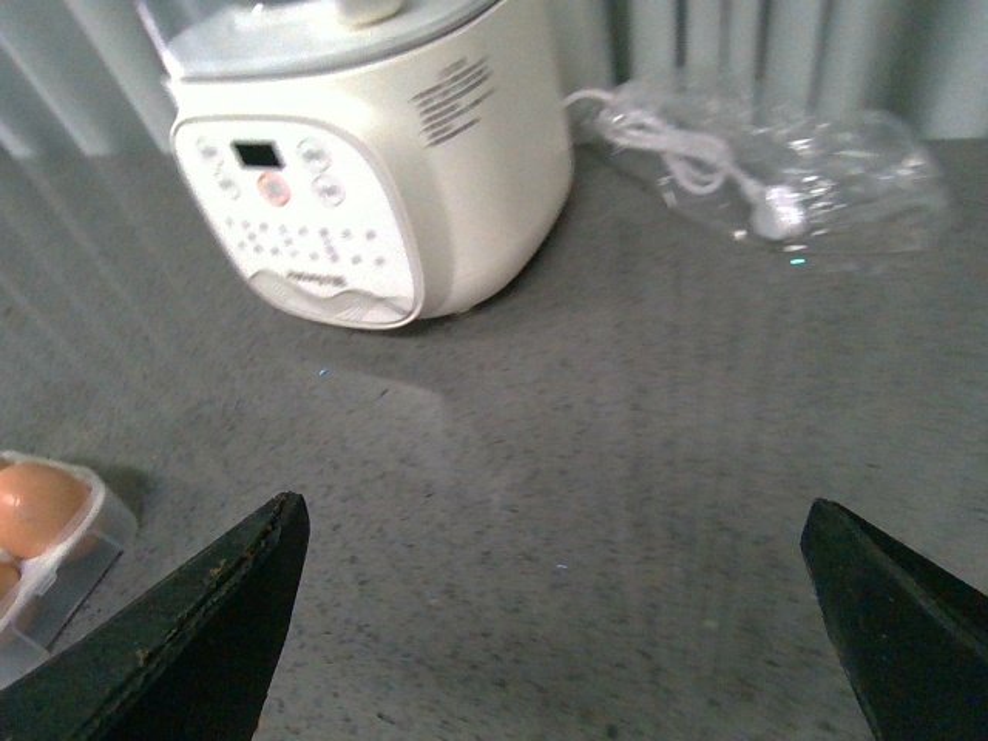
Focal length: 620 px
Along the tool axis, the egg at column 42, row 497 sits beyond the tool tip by 5.7 inches.
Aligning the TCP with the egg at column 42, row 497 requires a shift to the left.
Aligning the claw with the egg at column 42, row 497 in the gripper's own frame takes 8.8 inches to the left and 4.9 inches down.
